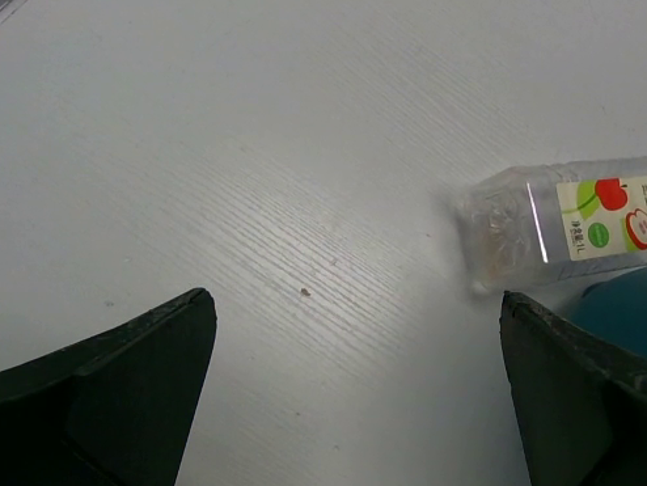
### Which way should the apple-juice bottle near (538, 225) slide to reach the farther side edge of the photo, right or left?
left

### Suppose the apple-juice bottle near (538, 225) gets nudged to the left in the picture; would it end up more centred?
yes

